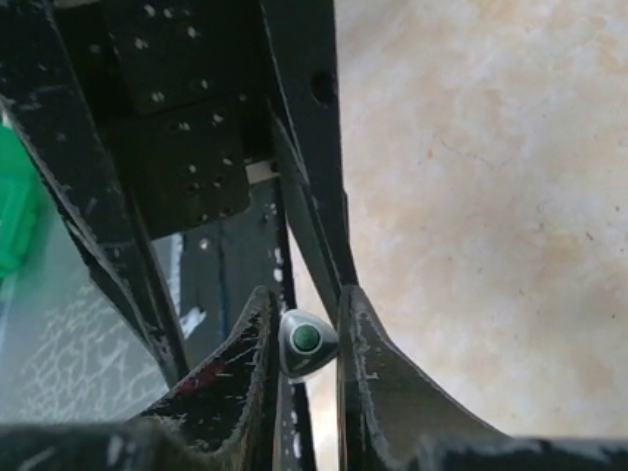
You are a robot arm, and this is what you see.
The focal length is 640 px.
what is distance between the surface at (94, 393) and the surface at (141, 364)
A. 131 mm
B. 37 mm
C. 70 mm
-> C
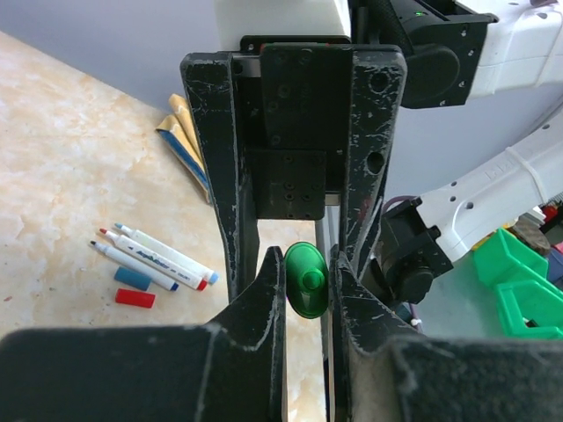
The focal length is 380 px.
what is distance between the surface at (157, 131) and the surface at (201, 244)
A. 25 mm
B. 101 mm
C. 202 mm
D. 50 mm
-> C
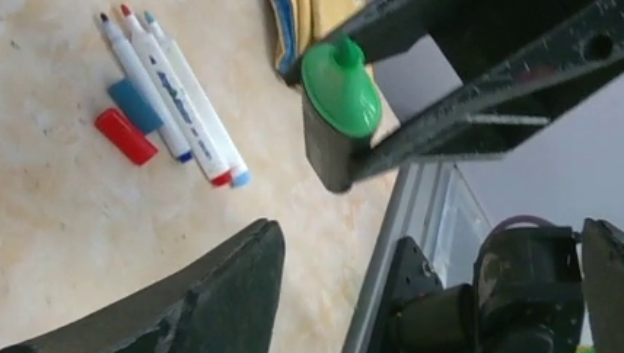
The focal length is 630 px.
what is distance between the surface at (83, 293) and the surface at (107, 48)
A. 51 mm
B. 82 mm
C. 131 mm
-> C
